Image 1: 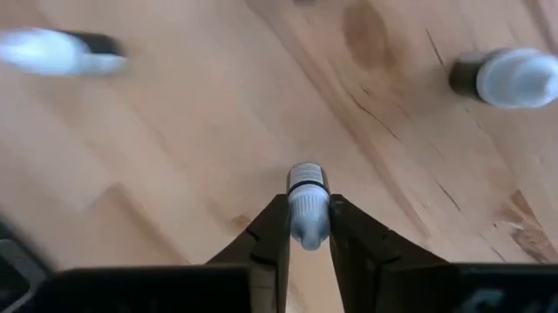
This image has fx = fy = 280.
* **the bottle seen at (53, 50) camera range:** 0.106 m
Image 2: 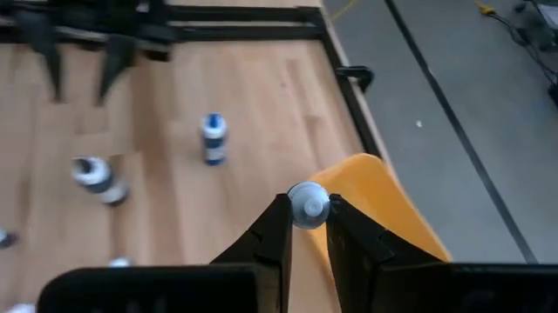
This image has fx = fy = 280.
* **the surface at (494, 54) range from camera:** 2.180 m
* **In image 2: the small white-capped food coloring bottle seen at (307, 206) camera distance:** 0.102 m
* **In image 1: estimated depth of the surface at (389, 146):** 0.131 m
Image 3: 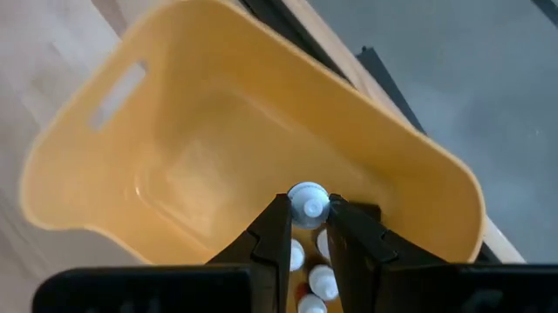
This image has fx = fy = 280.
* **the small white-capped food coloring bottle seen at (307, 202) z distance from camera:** 0.104 m
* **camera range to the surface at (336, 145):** 0.209 m
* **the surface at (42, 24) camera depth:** 0.223 m
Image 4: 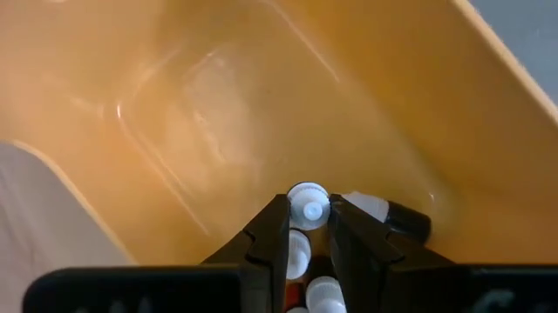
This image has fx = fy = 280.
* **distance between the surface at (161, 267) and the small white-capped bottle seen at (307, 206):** 0.071 m
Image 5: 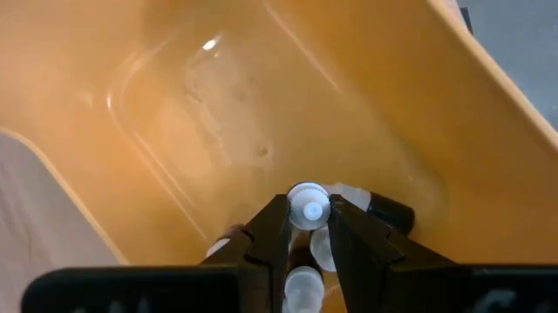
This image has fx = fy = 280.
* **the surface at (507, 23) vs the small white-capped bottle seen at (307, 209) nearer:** the small white-capped bottle seen at (307, 209)
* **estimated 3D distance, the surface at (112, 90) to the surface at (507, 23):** 0.215 m
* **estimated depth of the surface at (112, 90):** 0.158 m
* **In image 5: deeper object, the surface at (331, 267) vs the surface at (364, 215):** the surface at (331, 267)
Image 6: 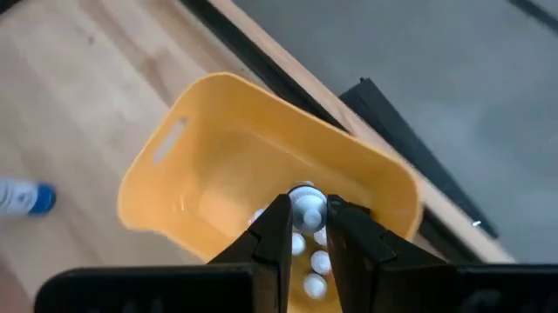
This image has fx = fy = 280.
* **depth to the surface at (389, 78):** 1.198 m
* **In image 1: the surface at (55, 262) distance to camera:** 0.194 m
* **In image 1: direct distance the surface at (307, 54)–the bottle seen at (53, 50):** 0.100 m
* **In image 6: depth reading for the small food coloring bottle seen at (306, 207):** 0.104 m
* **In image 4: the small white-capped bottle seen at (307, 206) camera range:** 0.103 m
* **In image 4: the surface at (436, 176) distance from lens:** 0.146 m
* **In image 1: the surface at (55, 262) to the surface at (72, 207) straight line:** 0.052 m
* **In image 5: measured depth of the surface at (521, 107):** 0.074 m
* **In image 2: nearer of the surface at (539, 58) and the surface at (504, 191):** the surface at (504, 191)
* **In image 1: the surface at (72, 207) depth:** 0.176 m
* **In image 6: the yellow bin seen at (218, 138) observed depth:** 0.294 m
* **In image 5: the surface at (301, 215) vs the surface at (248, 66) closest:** the surface at (301, 215)
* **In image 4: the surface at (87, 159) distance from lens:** 0.126 m
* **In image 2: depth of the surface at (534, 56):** 2.260 m
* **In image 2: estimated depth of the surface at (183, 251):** 0.373 m
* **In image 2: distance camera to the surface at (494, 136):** 1.786 m
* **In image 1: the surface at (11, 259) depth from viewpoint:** 0.181 m
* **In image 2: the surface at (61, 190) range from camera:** 0.371 m
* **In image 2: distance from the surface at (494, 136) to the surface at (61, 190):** 2.174 m
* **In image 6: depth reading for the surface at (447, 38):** 1.224 m
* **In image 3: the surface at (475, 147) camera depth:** 1.099 m
